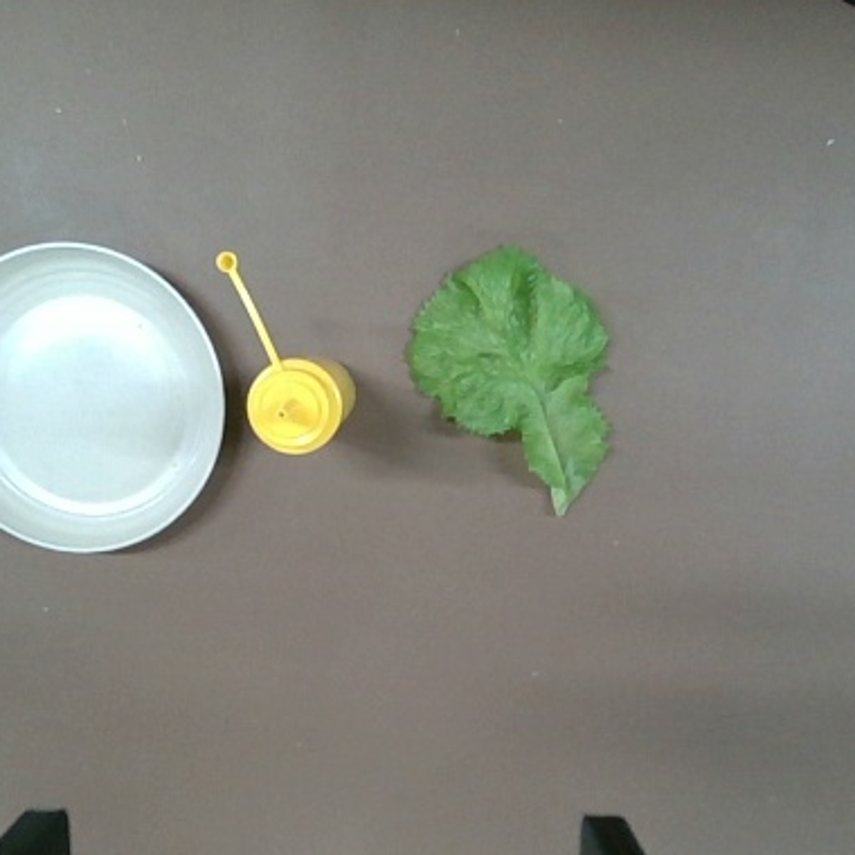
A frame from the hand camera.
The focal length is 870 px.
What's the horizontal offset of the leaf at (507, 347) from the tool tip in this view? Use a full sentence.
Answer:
The side offset from the fingertips to the leaf at (507, 347) works out to 88 mm right.
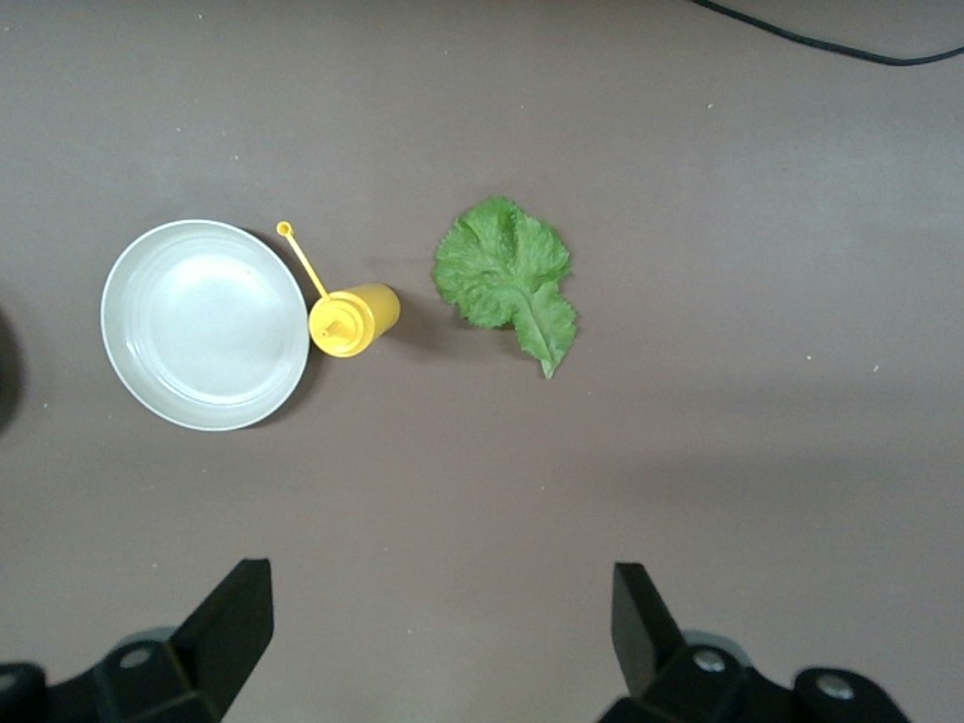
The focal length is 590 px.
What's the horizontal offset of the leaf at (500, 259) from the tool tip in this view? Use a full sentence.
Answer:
The side offset from the fingertips to the leaf at (500, 259) works out to 28 mm right.
